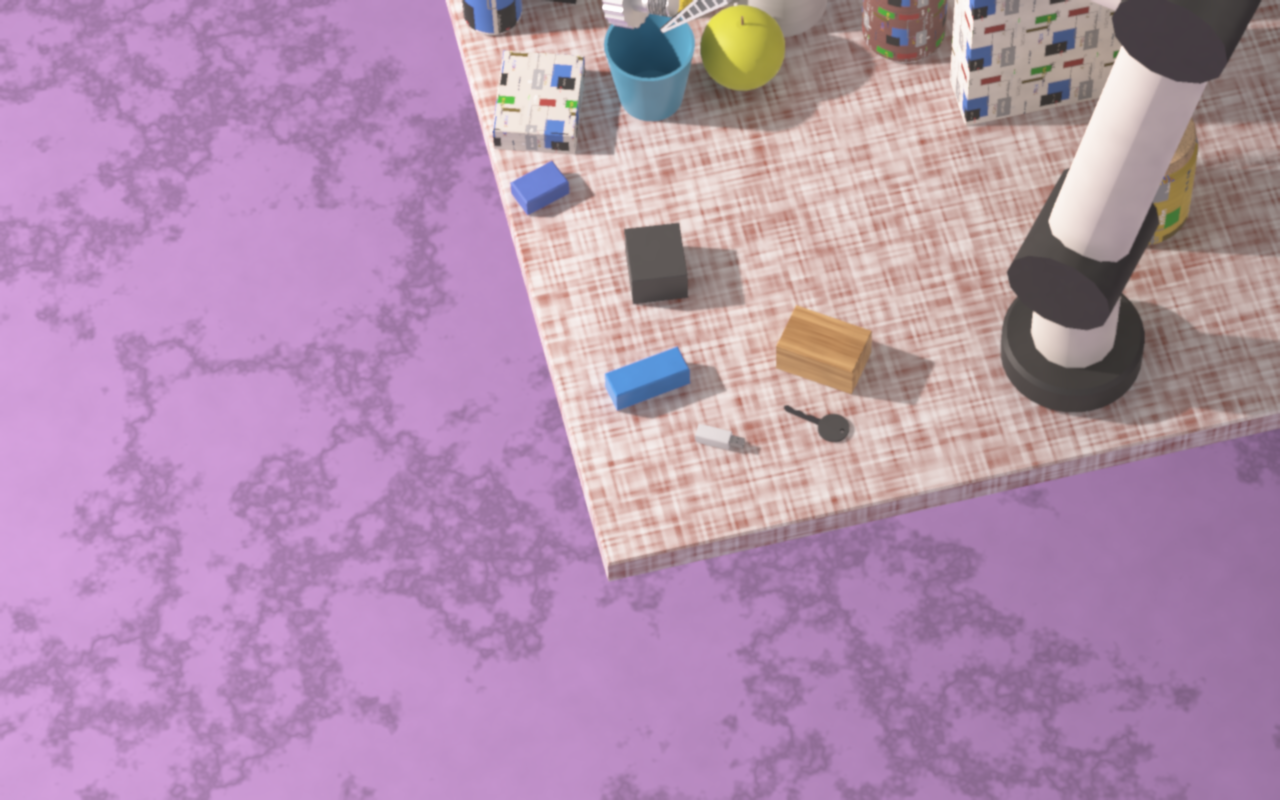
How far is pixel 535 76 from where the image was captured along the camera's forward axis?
374.0cm

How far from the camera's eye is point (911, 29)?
3727mm

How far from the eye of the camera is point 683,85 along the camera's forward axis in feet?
12.20

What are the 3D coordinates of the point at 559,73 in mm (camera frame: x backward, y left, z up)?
(-3741, 71, 286)

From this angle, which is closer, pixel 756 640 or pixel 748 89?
pixel 748 89

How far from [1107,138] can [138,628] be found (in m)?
1.51

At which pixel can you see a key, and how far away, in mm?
(825, 424), 3577 mm

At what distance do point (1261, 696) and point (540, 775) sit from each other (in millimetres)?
738

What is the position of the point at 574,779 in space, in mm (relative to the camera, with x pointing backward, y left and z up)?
(-4318, 66, -384)

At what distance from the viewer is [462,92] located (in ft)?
15.64

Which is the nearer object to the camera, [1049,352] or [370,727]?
[1049,352]

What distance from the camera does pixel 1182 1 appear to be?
3070mm

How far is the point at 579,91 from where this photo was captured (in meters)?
3.73

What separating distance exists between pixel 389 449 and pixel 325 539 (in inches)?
4.97

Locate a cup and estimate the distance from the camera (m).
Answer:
[650,66], 3.767 m

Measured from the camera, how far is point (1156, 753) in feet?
14.16

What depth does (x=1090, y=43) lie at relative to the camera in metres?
3.67

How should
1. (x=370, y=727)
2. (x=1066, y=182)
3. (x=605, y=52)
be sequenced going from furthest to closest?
(x=370, y=727)
(x=605, y=52)
(x=1066, y=182)

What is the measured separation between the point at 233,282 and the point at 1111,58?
1280 millimetres
